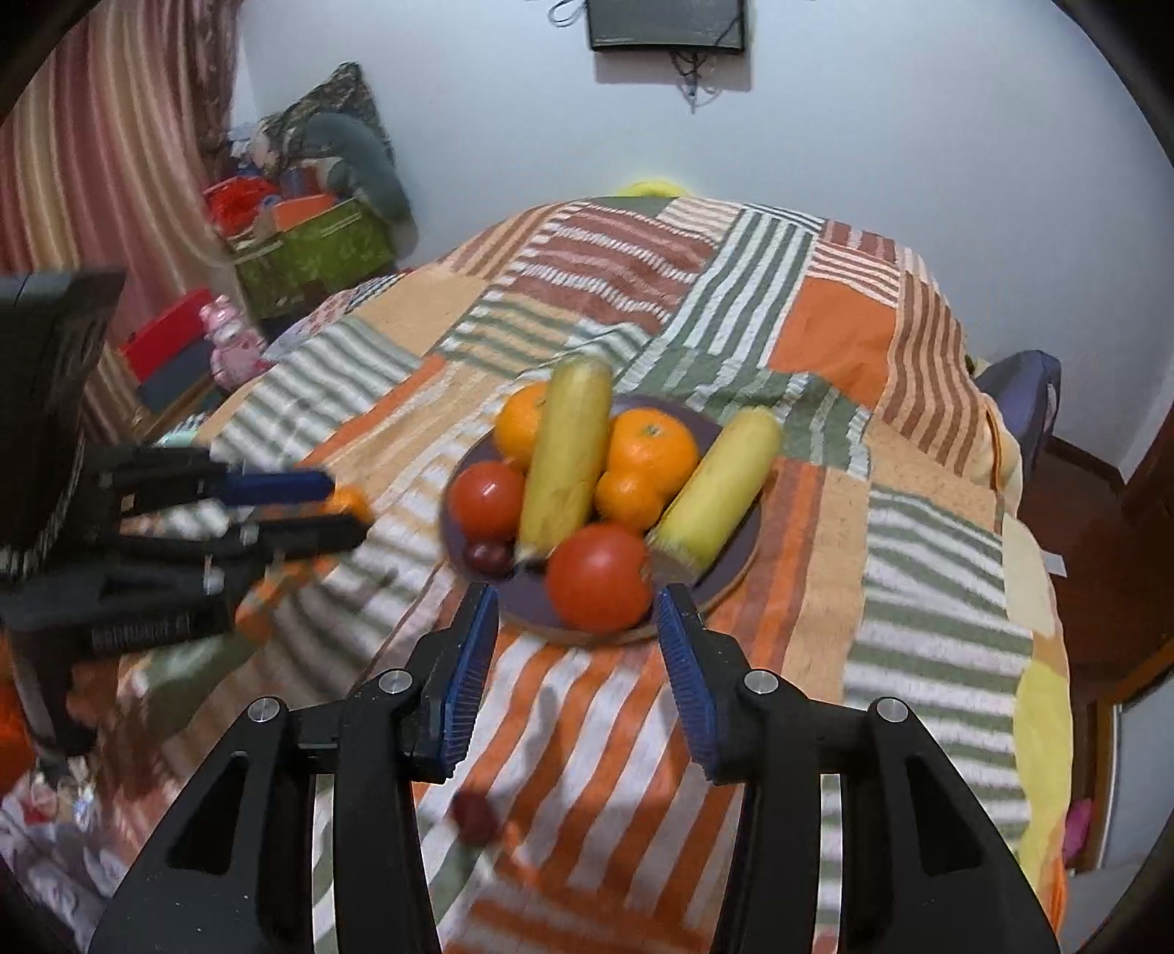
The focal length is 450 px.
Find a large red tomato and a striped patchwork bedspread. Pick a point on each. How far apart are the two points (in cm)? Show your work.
Large red tomato: pixel (596, 574), depth ~ 18.8 cm
Striped patchwork bedspread: pixel (899, 574), depth ~ 20.7 cm
Difference across the image ~ 17.7 cm
Depth difference = 20.7 - 18.8 = 1.9 cm
Total distance = sqrt(difference across the image**2 + depth difference**2) = sqrt(17.7**2 + 1.9**2) = 17.8 cm
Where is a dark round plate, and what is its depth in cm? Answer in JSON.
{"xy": [527, 607], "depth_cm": 22.3}
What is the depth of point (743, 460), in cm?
23.0
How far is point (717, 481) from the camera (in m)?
0.225
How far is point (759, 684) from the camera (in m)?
0.073
